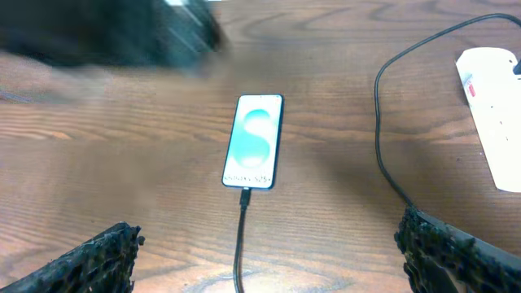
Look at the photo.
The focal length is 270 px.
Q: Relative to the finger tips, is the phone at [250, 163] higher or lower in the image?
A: higher
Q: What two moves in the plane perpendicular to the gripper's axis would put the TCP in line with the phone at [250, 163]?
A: 13 millimetres to the left; 111 millimetres down
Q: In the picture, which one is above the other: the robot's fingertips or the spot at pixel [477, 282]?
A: the robot's fingertips
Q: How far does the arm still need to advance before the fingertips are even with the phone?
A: ~263 millimetres
